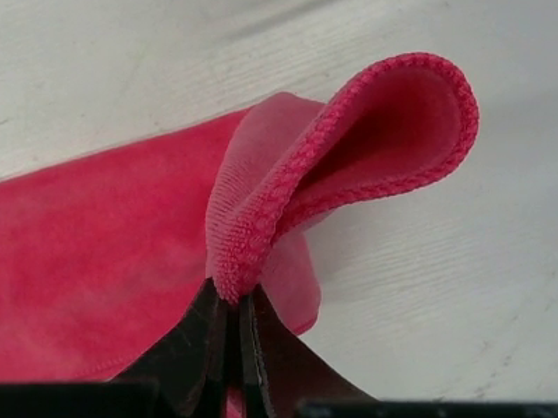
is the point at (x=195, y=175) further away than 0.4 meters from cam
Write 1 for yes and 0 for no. 0
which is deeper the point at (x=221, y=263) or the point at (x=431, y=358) the point at (x=431, y=358)
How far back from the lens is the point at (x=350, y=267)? approximately 0.32 meters
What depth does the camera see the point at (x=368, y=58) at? approximately 0.31 meters
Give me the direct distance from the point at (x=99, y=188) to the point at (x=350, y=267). approximately 0.15 meters
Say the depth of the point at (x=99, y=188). approximately 0.32 meters
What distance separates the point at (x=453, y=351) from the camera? approximately 0.33 meters
